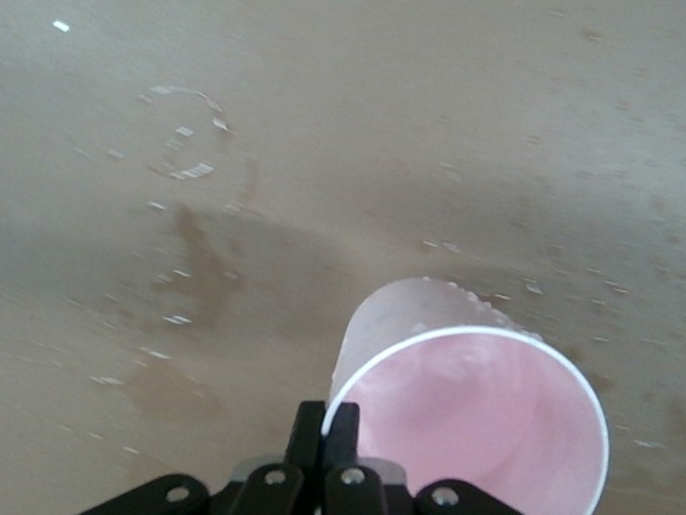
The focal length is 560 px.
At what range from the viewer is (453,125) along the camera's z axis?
28.2cm

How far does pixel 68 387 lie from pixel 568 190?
290 mm

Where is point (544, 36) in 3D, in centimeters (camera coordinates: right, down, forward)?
(10.1, -11.1, 27.2)

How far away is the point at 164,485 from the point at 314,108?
0.205 m

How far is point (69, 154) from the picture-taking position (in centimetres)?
27.9

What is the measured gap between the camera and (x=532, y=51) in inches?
10.79

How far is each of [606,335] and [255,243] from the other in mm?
203

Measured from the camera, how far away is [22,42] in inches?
10.45

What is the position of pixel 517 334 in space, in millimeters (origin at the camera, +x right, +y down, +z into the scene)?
(45, 20, 142)

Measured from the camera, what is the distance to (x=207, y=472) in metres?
0.323

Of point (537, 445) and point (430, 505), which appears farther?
point (537, 445)

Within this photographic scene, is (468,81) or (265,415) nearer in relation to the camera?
(468,81)

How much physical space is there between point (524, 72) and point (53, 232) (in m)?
0.252

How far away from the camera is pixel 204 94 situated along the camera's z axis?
274mm

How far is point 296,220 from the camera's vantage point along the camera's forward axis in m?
0.291

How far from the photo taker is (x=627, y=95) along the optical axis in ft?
0.921

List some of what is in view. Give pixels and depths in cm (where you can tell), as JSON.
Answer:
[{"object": "pink cup", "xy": [473, 429], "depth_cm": 20.9}, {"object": "ring", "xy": [186, 138]}]

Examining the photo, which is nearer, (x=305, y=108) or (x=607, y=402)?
(x=305, y=108)
